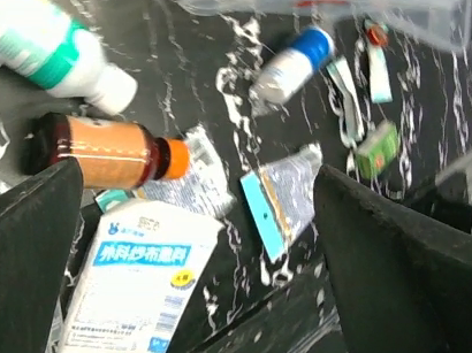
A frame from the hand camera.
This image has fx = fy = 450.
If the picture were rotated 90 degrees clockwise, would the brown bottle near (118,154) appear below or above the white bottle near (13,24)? Below
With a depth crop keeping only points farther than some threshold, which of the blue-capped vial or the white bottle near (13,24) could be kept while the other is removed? The blue-capped vial
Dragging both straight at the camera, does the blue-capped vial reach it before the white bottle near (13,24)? No
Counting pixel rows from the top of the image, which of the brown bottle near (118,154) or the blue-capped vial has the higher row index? The brown bottle
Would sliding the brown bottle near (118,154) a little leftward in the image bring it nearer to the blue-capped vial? No
